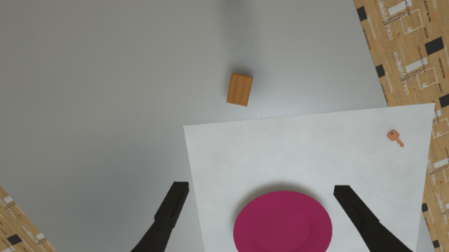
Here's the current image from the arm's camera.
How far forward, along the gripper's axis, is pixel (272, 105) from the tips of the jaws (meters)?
Close to 0.277 meters.

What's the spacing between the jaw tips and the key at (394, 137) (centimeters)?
The gap is 38.6 centimeters.

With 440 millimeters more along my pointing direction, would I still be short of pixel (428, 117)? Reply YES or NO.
NO

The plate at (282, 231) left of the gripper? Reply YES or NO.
NO

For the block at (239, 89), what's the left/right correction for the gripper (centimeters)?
About 1.5 centimeters left.

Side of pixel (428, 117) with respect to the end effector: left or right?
Looks like right.

